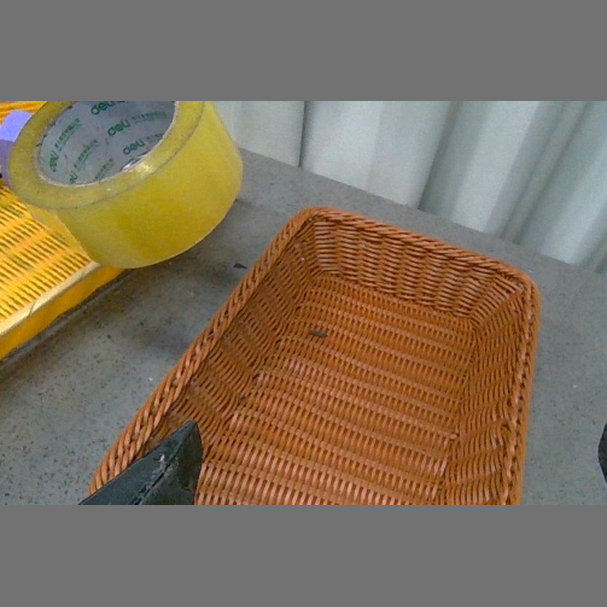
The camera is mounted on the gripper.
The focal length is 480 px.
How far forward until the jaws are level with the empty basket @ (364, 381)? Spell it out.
two hundred fifty-four millimetres

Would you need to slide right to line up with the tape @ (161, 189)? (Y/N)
N

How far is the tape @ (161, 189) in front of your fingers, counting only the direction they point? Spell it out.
one hundred fifty-four millimetres

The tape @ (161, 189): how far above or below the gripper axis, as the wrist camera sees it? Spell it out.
twelve millimetres up

